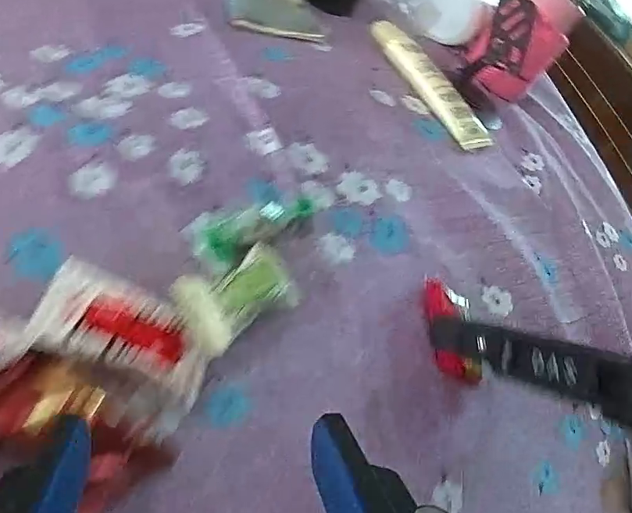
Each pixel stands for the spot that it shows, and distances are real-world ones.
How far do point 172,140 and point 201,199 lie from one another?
0.138ft

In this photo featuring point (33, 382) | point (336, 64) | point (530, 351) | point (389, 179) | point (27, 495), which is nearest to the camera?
point (27, 495)

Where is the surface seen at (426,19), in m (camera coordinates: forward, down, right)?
(0.460, -0.250, 0.129)

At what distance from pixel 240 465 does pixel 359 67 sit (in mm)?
323

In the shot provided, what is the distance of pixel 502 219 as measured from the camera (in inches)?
13.67

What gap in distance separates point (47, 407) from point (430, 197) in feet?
0.87

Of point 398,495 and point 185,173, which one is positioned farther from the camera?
point 185,173

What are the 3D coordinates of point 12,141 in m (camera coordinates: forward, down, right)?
(0.203, -0.063, -0.148)

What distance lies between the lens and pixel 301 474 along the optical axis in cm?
18.5

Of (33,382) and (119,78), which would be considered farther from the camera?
(119,78)

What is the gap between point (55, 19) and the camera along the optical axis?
27.2cm

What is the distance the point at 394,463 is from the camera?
0.21 m

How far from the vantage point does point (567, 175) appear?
0.45m

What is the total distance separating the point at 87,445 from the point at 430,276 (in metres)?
0.22

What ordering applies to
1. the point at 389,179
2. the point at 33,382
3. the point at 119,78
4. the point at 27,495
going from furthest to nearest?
1. the point at 389,179
2. the point at 119,78
3. the point at 33,382
4. the point at 27,495

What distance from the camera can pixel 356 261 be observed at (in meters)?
0.26

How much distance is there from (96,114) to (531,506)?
329mm

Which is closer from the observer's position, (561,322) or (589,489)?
(589,489)

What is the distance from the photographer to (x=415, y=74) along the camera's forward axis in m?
0.39

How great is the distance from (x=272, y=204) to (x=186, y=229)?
51 mm

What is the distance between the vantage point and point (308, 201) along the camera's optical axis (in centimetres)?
25.4

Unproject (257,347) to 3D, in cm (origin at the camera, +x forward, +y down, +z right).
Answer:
(20.6, 3.9, -2.5)

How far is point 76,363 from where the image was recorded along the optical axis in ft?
0.50
